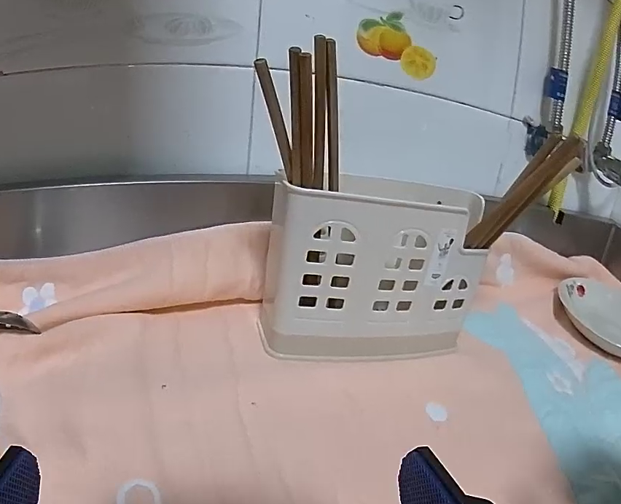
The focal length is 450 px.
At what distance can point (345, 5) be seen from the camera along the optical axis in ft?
1.31

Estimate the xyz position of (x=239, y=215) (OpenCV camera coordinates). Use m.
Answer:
(-0.066, -0.035, 0.420)

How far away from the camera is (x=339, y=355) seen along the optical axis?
37.2cm

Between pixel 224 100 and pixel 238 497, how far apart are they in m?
0.33

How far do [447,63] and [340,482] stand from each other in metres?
0.43

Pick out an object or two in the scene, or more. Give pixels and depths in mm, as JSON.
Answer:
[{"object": "cream plastic utensil holder", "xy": [368, 284], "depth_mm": 350}, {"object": "peach towel", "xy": [215, 422], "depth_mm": 277}]

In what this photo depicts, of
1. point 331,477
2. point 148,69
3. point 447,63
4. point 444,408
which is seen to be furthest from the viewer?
point 447,63

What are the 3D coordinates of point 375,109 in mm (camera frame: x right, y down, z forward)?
(72, -150, 457)

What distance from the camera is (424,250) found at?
349 millimetres

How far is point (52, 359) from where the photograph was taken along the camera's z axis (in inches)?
11.62

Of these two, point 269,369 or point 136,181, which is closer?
point 269,369

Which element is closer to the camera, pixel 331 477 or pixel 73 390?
pixel 331 477

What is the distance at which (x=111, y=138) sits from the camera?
0.37 metres

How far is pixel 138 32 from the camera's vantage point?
34.5 cm

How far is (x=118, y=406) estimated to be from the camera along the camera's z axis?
0.887ft

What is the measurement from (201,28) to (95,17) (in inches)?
3.74

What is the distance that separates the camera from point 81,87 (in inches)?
13.59

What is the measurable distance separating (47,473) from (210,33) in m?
0.38
